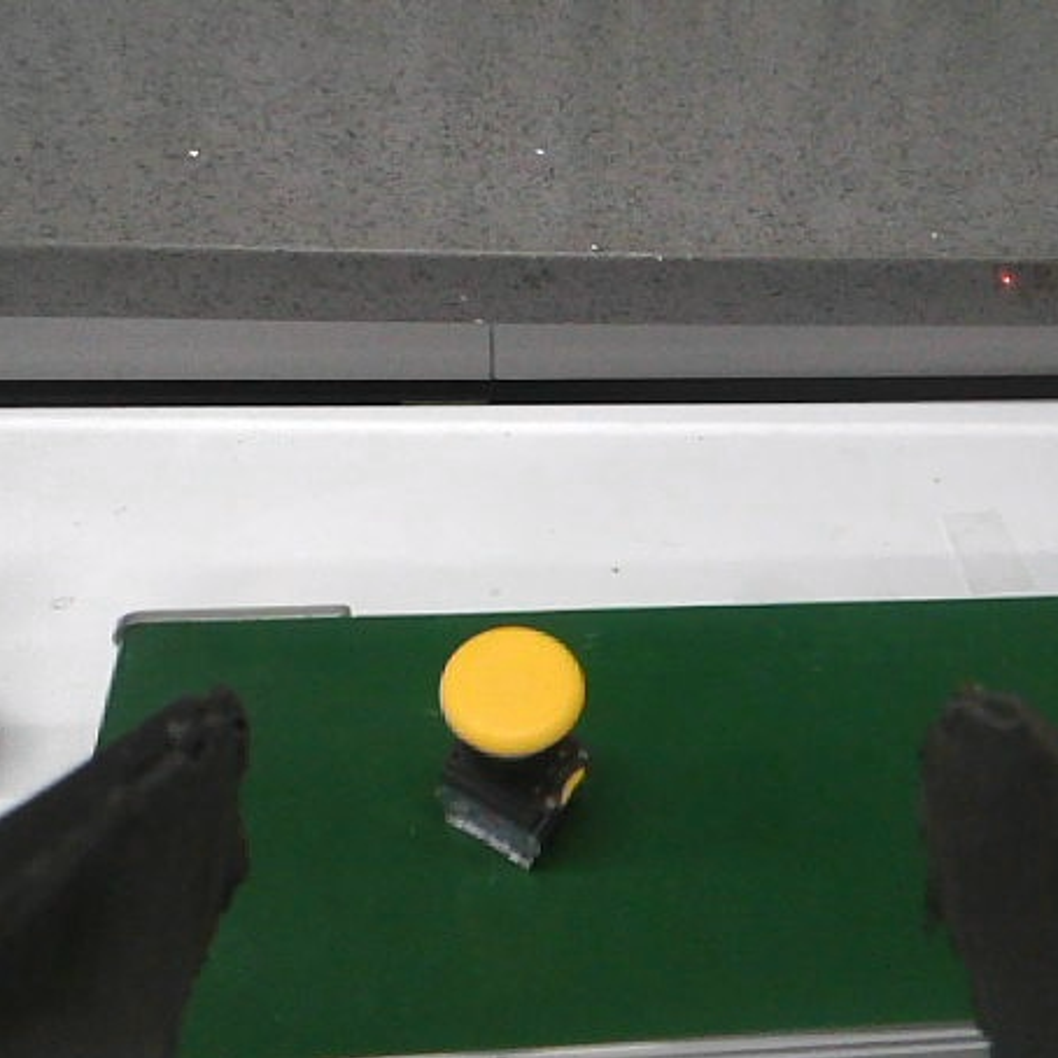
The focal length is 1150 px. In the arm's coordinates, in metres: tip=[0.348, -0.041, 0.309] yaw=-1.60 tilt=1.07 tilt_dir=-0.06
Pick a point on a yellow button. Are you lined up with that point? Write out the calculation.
Yellow button: pixel (511, 681)
Where the gripper would land if lowered straight down: below the image
Error right in the image ≈ -0.008 m
Error up in the image ≈ 0.120 m
Image right, in the arm's axes = (cos(yaw), sin(yaw)) = (cos(-1.60), sin(-1.60)) = (-0.029, -1.000)
Image up, in the arm's axes = (-sin(yaw), cos(yaw)) = (1.000, -0.029)
Move = error right × image right + error up × image up = -0.008 × (-0.029, -1.000) + 0.120 × (1.000, -0.029) = (0.120, 0.005) m
Goal = tip + move = (0.348, -0.041) + (0.120, 0.005) = (0.468, -0.036) m
Length of the move = √(0.120² + 0.005²) = 0.120 m
Lined up (within 0.02 m)? 0.120 ≥ 0.02, so no
